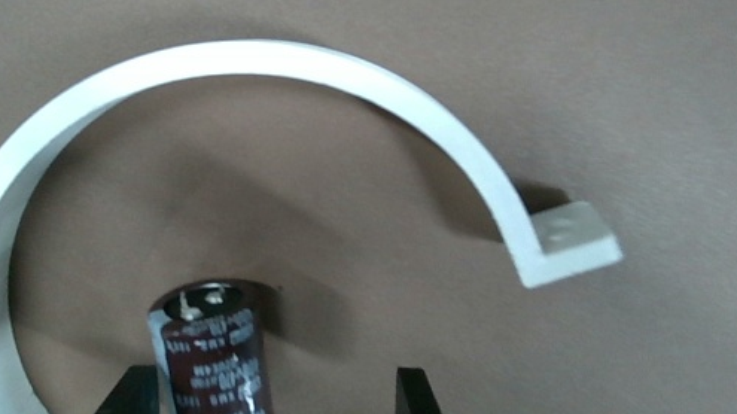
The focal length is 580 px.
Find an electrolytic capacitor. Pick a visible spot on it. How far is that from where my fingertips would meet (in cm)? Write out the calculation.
Where the fingertips would meet: pixel (275, 412), depth ≈ 16.4 cm
Electrolytic capacitor: pixel (212, 377), depth ≈ 14.7 cm
Forward = object depth − fingertip depth = 14.7 − 16.4 = -1.7 cm
Right of the fingertips ≈ -1.5 cm
Down from the fingertips ≈ -1.6 cm
Straight-line distance = √(forward² + right² + down²) = √((-1.7)² + (-1.5)² + (-1.6)²) = 2.8 cm
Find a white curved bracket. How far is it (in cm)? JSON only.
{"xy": [219, 70], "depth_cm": 13.4}
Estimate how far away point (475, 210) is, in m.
0.166
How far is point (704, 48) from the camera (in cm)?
15.5
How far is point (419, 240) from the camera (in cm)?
16.8
